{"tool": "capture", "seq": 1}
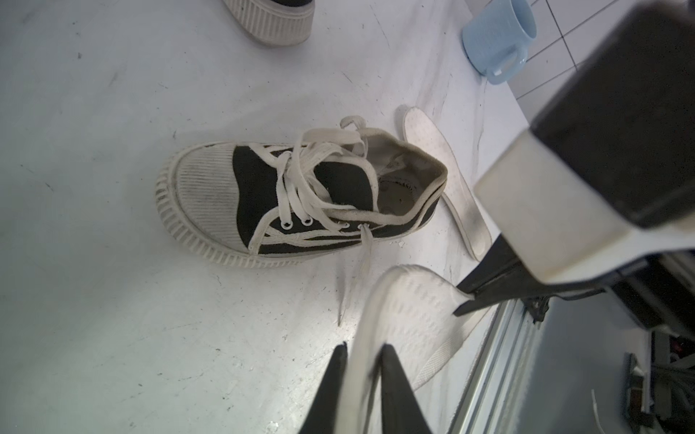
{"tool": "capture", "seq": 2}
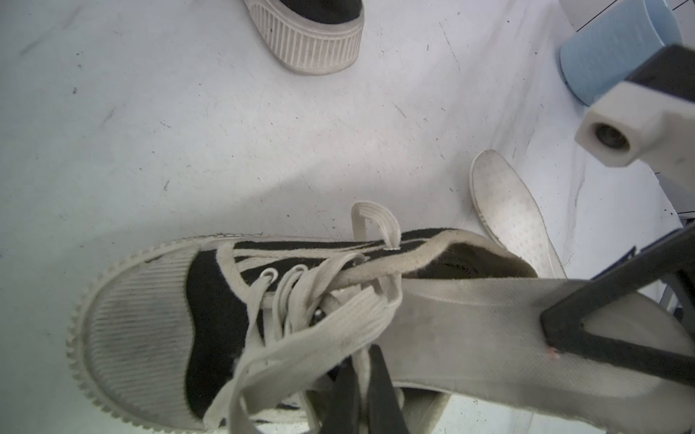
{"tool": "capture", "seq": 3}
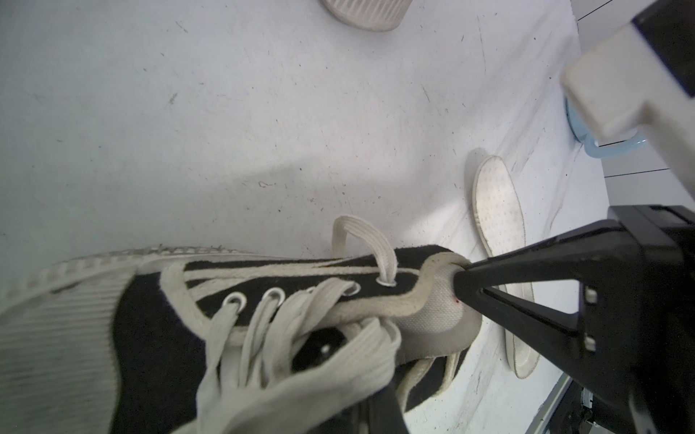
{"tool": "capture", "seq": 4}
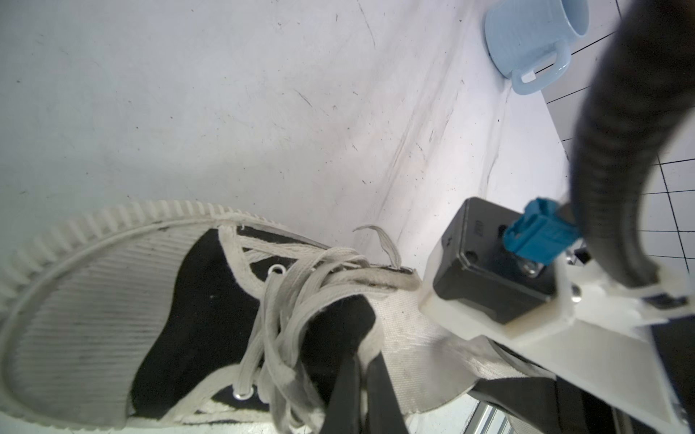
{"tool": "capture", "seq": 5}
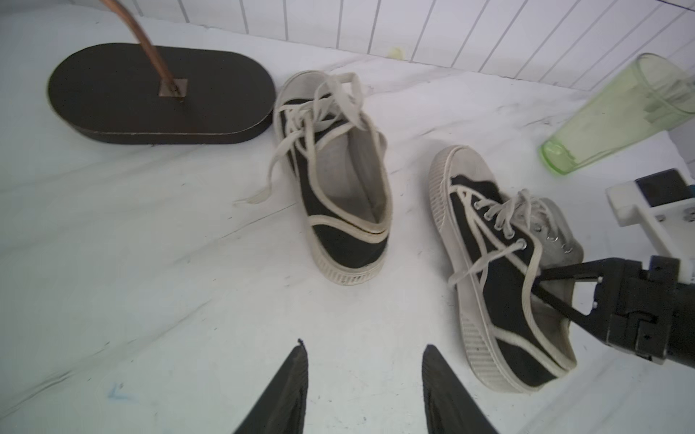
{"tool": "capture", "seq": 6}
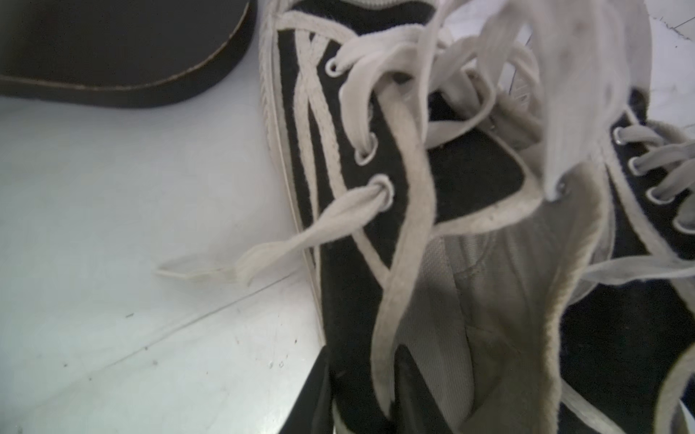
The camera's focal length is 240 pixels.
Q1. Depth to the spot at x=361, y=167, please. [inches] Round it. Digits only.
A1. 3

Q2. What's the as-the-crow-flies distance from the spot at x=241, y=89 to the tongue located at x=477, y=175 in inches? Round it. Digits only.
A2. 4

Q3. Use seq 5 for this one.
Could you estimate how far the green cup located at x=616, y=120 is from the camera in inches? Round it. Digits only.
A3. 11

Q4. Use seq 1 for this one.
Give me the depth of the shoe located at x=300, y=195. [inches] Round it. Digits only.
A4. 7

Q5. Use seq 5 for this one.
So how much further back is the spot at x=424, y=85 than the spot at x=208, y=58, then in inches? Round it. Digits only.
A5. 4

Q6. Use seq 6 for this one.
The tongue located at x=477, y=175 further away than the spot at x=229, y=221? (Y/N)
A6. N

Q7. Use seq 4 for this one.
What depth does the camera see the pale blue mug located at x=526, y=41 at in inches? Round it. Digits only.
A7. 12

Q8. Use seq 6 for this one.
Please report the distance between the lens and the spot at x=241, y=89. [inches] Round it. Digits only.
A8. 5

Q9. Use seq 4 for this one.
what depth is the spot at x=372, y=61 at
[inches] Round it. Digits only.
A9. 9

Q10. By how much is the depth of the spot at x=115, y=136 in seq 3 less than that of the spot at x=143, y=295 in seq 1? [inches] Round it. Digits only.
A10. 2

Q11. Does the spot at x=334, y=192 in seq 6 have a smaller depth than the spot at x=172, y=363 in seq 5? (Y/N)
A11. Y

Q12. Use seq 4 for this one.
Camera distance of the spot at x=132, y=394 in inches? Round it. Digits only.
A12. 4

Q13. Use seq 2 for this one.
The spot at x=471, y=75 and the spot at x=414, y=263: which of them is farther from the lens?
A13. spot at x=471, y=75

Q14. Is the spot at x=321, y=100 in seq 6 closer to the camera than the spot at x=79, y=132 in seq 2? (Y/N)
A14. Y

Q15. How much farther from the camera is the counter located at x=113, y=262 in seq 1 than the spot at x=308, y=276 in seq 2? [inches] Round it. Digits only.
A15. 3

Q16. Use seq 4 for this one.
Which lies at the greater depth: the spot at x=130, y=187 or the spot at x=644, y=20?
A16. spot at x=130, y=187

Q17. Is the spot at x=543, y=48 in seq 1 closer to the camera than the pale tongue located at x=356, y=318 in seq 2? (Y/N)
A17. N

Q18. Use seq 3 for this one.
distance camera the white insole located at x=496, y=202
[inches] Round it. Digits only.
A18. 10

